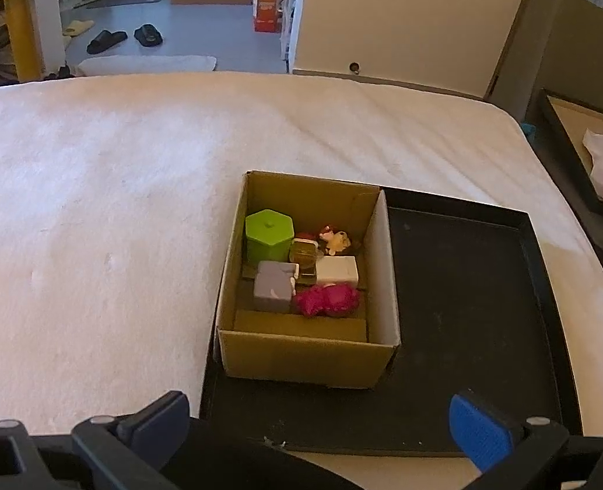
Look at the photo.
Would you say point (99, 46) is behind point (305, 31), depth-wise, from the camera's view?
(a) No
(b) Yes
(b) Yes
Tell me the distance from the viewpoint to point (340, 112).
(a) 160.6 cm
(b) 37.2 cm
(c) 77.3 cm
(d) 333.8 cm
(c) 77.3 cm
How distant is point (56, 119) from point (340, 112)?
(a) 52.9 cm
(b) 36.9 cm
(a) 52.9 cm
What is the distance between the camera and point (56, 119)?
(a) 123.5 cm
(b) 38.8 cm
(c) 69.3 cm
(c) 69.3 cm
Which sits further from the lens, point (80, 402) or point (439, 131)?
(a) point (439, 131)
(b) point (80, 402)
(a) point (439, 131)
